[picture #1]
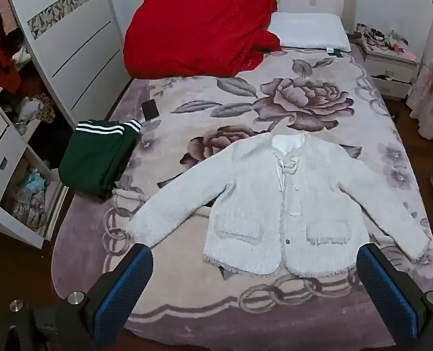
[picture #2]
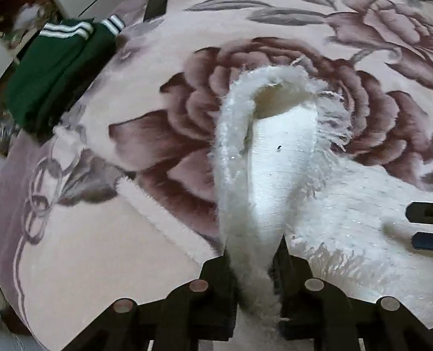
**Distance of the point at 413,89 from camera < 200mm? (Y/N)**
N

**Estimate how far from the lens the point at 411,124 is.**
321mm

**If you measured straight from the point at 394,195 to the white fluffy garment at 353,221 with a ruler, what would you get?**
81mm

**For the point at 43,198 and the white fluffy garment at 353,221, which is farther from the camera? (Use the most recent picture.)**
the point at 43,198

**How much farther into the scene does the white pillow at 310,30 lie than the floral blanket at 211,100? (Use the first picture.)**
192mm

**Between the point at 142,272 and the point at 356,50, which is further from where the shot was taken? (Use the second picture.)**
the point at 356,50

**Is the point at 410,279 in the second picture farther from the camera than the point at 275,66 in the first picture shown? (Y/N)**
N

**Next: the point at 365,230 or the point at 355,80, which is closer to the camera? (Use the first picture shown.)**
the point at 365,230

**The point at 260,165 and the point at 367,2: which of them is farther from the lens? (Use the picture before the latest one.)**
the point at 367,2

